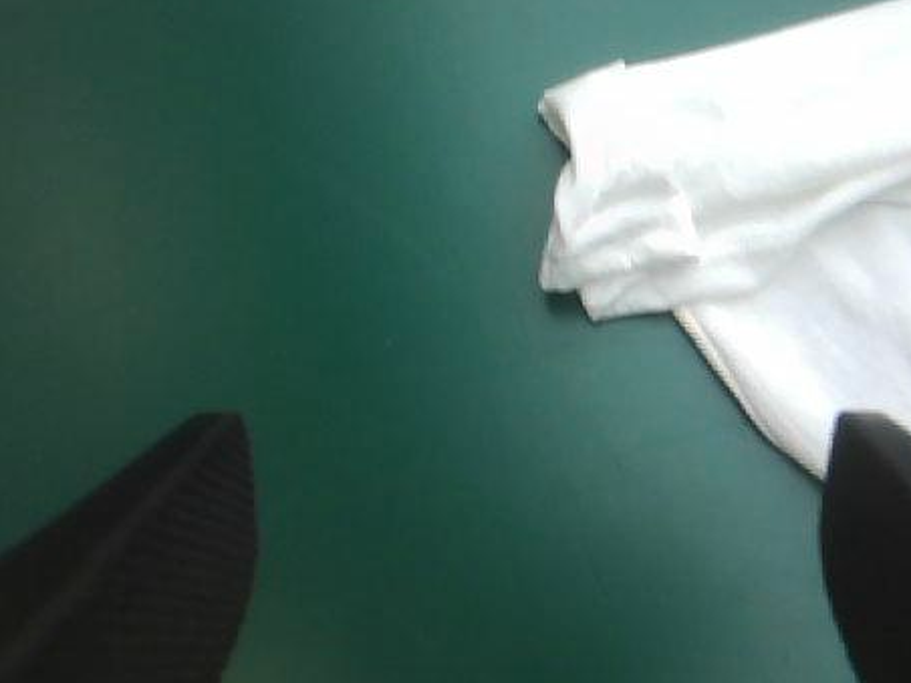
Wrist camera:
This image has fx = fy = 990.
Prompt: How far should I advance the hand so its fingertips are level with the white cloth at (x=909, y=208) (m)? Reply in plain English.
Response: Only counting the approach direction, the white cloth at (x=909, y=208) is forward of the fingertip plane by 0.251 m.

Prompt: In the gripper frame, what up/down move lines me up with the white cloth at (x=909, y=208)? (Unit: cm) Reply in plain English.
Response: The TCP, moving up or down in gripper coordinates to center on the white cloth at (x=909, y=208), needs to go 5.7 cm down.

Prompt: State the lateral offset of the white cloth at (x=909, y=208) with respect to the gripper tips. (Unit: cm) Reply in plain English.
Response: I need to move sideways to line up with the white cloth at (x=909, y=208), and the move is 14.1 cm right.

